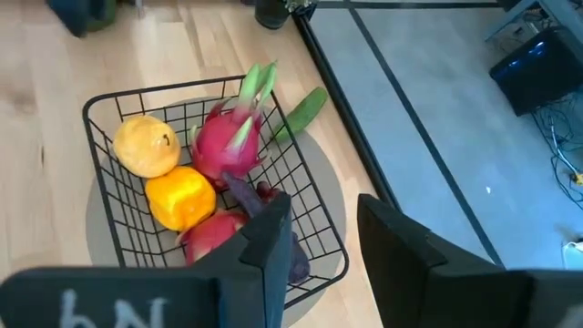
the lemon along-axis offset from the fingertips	23.0 centimeters
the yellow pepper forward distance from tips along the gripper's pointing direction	21.6 centimeters
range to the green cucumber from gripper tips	43.1 centimeters
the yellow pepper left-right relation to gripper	left
